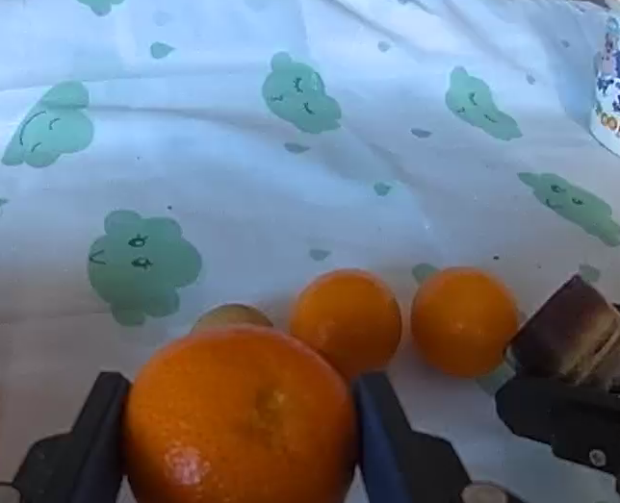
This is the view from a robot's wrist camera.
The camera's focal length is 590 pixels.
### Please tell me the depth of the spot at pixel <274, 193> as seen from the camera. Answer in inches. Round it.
10

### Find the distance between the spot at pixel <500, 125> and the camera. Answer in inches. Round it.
14

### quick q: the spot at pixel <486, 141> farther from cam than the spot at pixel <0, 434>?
yep

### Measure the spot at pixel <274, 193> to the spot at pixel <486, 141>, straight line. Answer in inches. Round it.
6

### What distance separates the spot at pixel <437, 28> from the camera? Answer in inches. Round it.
15

